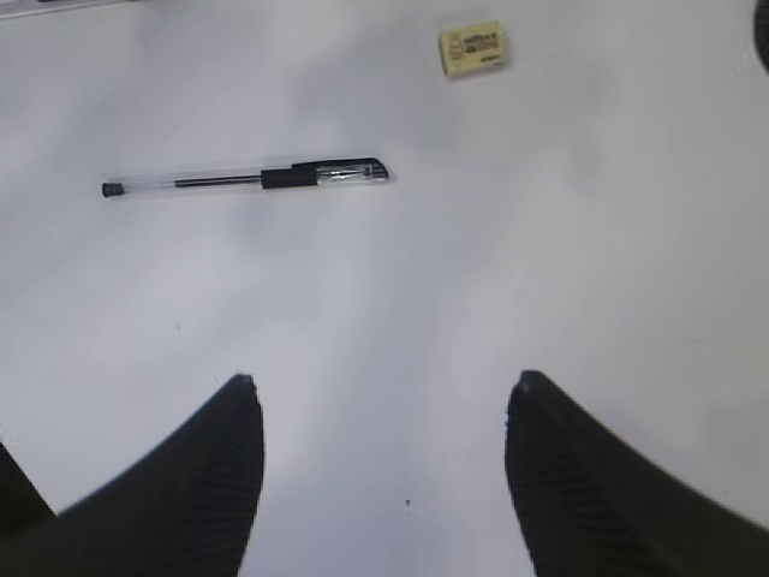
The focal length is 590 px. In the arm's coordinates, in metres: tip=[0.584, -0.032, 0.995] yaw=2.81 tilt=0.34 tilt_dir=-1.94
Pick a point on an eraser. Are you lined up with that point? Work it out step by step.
Eraser: pixel (472, 47)
Spot straight below the gripper: (368, 280)
Gap right in the picture ≈ 0.056 m
Gap up in the picture ≈ 0.124 m
Picture right, in the arm's axes = (cos(yaw), sin(yaw)) = (cos(2.81), sin(2.81)) = (-0.946, 0.326)
Picture up, in the arm's axes = (-sin(yaw), cos(yaw)) = (-0.326, -0.946)
Move = gap right * picture right + gap up * picture up = 0.056 * (-0.946, 0.326) + 0.124 * (-0.326, -0.946) = (-0.093, -0.099) m
Target = tip + move = (0.584, -0.032) + (-0.093, -0.099) = (0.491, -0.131) m
Distance to move = sqrt((-0.093)^2 + (-0.099)^2) = 0.136 m
Lined up (within 0.02 m)? 0.136 >= 0.02, so no
